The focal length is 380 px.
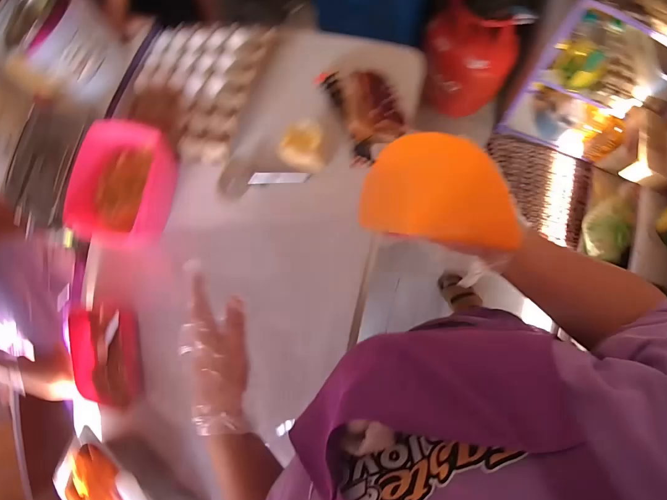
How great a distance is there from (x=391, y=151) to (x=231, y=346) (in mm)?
246

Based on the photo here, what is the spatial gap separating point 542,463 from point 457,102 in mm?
1216

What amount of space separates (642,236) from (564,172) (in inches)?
20.46

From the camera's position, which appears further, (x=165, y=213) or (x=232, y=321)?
(x=165, y=213)

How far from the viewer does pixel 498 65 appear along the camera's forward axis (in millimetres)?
948

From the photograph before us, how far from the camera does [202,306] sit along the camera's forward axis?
378 millimetres

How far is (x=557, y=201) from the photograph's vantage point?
1218 mm

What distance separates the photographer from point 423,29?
3.219 ft

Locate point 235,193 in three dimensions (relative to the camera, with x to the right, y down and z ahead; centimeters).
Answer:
(-17.3, -9.4, 63.7)

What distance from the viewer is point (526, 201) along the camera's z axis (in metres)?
1.250

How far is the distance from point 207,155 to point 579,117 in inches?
44.68

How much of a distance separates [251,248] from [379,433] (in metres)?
0.447

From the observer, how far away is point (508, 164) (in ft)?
4.250

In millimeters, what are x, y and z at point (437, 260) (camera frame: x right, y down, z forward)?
(349, 35, 1251)

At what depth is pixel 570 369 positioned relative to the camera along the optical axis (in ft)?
0.632

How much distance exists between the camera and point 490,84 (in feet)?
3.395

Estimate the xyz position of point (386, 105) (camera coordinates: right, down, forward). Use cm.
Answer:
(8.2, -24.5, 61.0)

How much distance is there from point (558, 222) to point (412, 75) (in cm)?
93.3

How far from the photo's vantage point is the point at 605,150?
1.081 m
